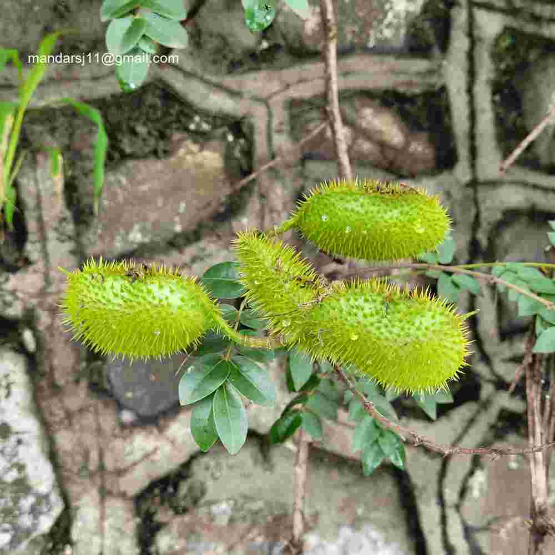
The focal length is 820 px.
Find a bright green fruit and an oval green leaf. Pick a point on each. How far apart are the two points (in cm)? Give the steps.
Bright green fruit: pixel (387, 334), depth ≈ 33.1 cm
Oval green leaf: pixel (230, 418), depth ≈ 35.3 cm
Difference in the image plane ≈ 7.4 cm
Depth difference = 35.3 − 33.1 = 2.2 cm
Straight-line distance = √(difference in the image plane² + depth difference²) = √(7.4² + 2.2²) = 7.7 cm
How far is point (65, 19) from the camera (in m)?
0.443
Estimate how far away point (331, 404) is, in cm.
41.9
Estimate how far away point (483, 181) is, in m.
0.492
